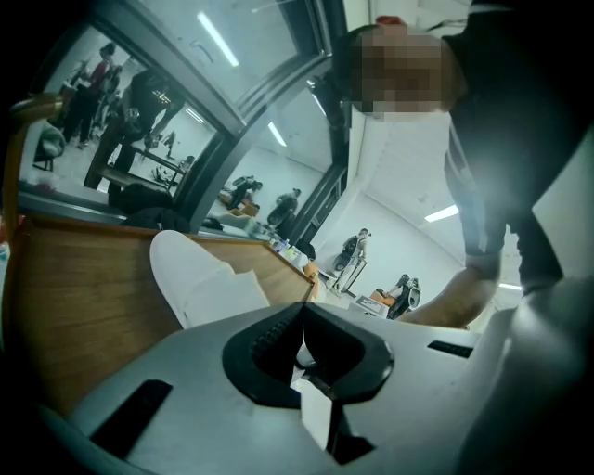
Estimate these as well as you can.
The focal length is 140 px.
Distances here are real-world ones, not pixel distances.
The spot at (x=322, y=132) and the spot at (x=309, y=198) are 102.5 cm apart.
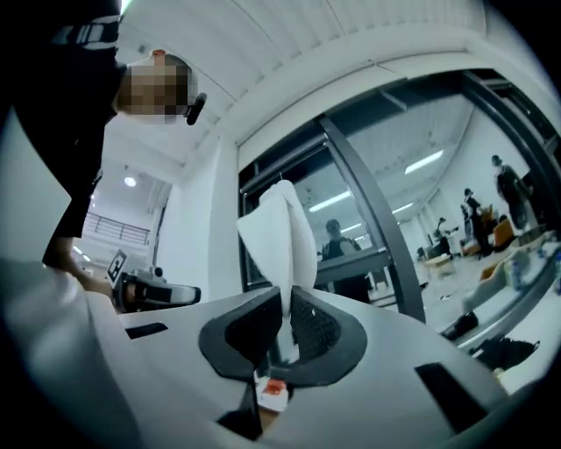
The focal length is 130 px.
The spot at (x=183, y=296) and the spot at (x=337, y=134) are 104.5 cm apart.
